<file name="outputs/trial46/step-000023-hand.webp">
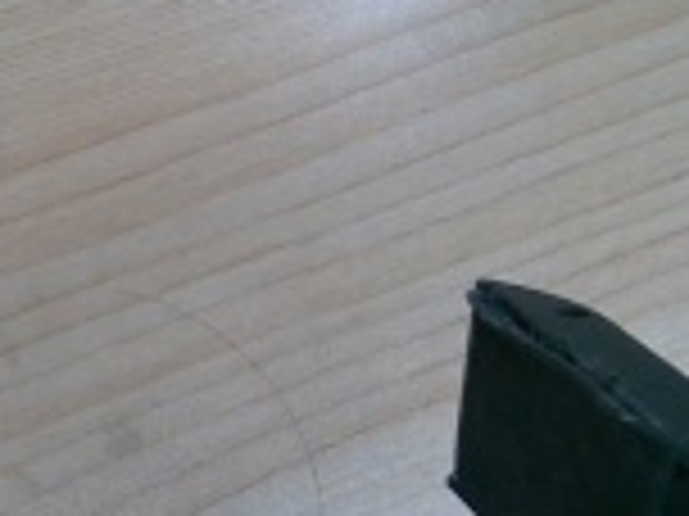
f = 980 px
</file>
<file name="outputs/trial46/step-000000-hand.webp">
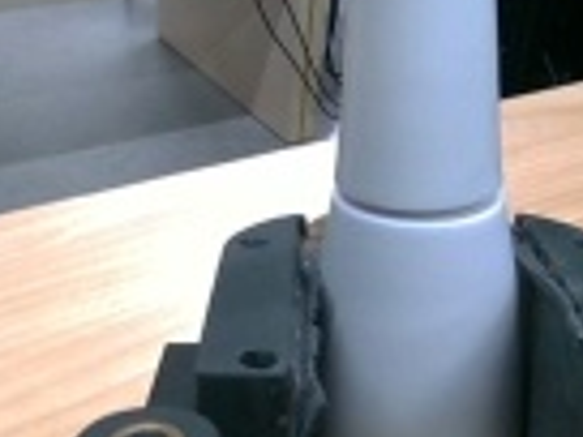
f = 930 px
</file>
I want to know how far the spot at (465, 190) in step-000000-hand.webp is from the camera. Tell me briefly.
Its depth is about 3.5 in.

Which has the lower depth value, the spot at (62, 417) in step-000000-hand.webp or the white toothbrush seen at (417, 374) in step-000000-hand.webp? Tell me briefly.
The white toothbrush seen at (417, 374) in step-000000-hand.webp is closest.

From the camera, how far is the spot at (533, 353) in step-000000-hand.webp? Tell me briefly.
It's about 3.7 in away.

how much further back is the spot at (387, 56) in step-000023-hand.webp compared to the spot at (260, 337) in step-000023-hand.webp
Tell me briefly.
Roughly 1.7 in farther from the camera.

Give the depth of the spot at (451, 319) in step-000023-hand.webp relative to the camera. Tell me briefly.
6.6 in or so.

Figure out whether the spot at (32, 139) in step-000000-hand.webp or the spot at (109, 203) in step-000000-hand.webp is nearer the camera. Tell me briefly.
I'd say the spot at (109, 203) in step-000000-hand.webp.

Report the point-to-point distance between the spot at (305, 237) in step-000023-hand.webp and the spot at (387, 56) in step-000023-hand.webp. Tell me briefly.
Looks like 1.9 in.

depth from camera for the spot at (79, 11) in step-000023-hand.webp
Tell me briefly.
I'd estimate 8.1 in.

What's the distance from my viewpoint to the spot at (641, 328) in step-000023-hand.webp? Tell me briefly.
Somewhere near 6.7 in.

